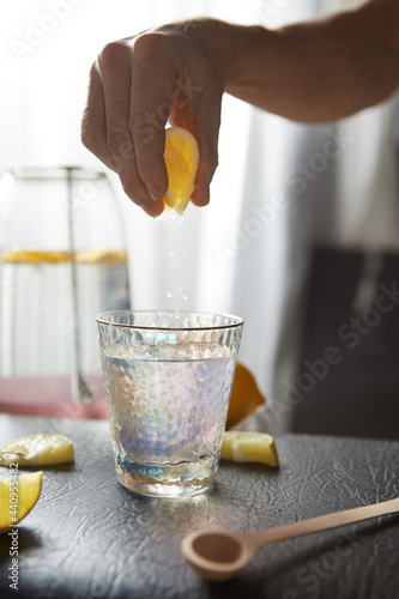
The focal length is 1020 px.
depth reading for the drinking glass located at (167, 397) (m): 0.55
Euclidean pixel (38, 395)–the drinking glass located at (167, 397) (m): 0.28
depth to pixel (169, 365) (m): 0.55
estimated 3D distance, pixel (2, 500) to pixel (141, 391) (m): 0.09
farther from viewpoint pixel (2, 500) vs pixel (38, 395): pixel (38, 395)
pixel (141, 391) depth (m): 0.55
